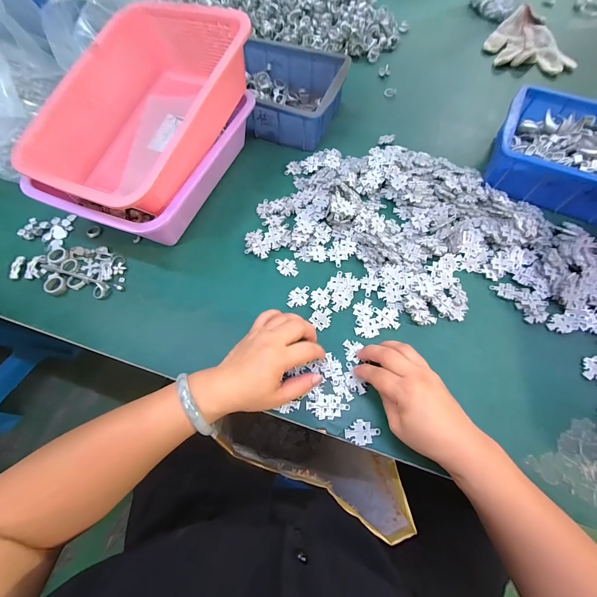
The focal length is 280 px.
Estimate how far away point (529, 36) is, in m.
0.567
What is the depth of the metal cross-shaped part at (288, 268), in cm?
39.0
